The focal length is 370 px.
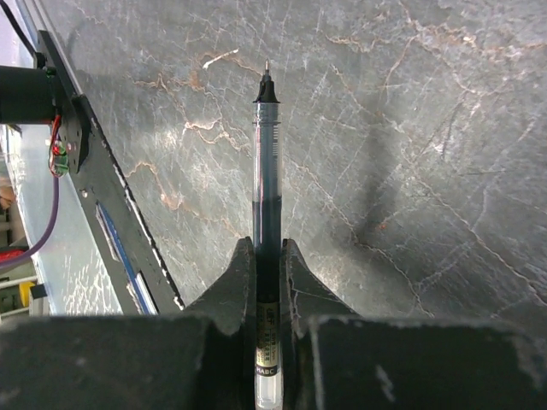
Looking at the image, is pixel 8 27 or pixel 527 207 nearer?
pixel 527 207

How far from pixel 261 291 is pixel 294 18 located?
0.116m

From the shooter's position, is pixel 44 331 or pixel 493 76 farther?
pixel 493 76

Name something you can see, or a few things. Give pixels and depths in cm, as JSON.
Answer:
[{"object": "dark pen", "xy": [266, 163], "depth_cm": 11.7}]

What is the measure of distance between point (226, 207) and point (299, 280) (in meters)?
0.114

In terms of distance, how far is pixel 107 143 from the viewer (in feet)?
1.152

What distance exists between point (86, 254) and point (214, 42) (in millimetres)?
350

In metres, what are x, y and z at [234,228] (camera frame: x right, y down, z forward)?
(-0.022, 0.013, 0.206)

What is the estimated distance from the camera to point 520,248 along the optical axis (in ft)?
0.332

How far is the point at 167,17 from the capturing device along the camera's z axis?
23.2 cm

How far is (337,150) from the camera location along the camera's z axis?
0.145m

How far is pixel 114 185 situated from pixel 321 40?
269 mm

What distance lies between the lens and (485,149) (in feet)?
0.344

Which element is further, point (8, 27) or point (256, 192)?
point (8, 27)

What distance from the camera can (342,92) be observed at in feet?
0.458

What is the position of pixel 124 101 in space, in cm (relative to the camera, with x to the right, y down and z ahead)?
(-12.3, -8.6, 30.4)

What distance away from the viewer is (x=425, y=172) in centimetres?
11.9

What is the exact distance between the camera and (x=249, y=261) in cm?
11.7
